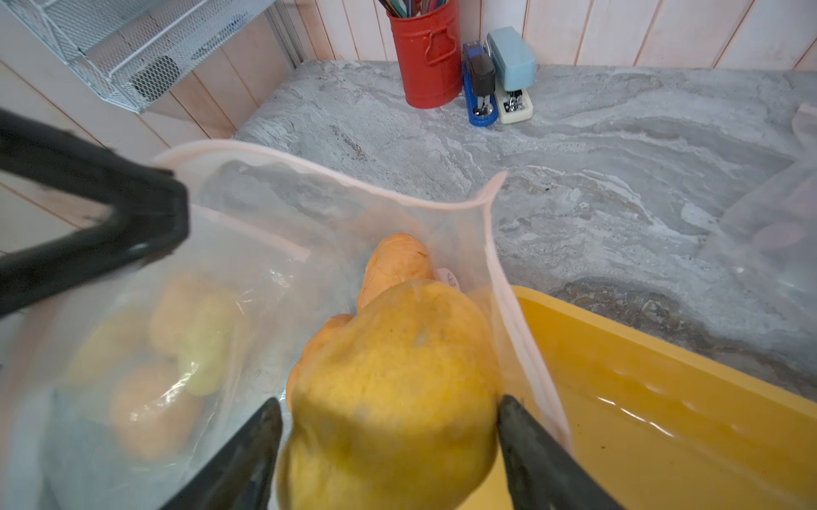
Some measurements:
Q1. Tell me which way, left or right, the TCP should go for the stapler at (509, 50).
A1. right

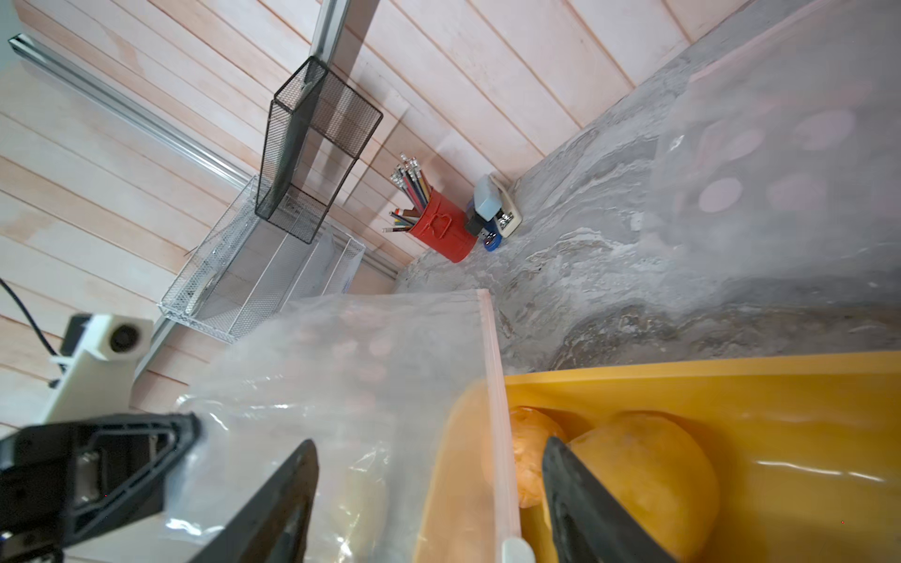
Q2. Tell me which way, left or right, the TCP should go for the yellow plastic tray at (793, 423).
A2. right

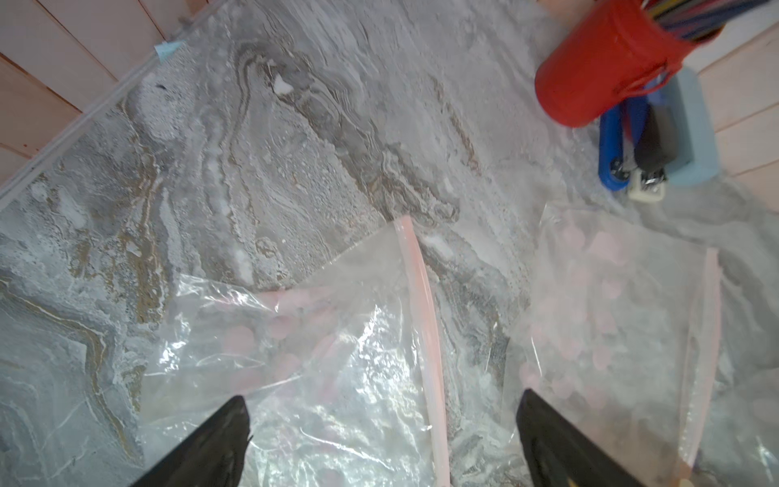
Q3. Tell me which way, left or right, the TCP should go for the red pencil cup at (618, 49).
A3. right

